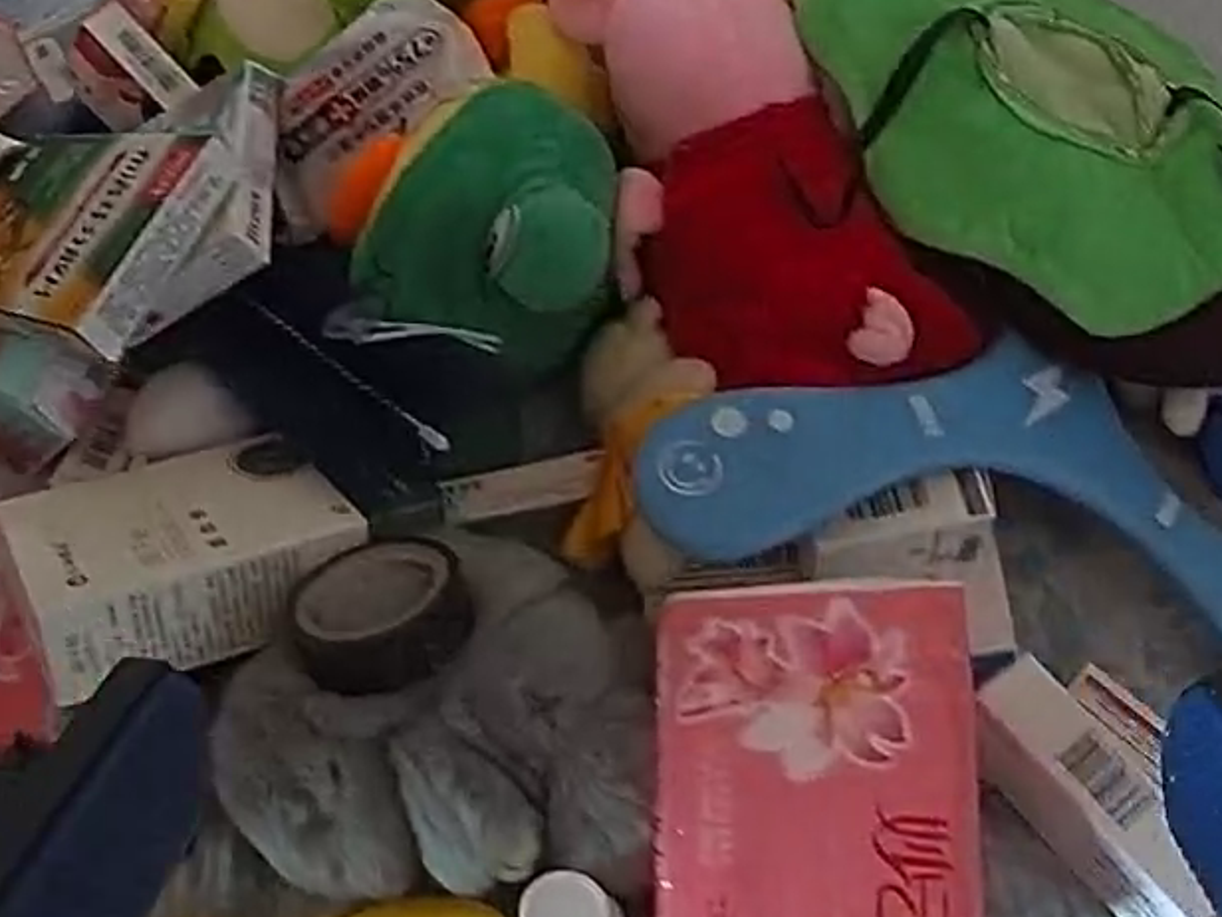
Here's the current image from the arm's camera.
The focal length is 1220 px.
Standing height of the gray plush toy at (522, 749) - 7 centimeters
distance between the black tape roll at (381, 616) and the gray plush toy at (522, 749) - 5 centimeters
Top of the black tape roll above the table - 8 centimeters
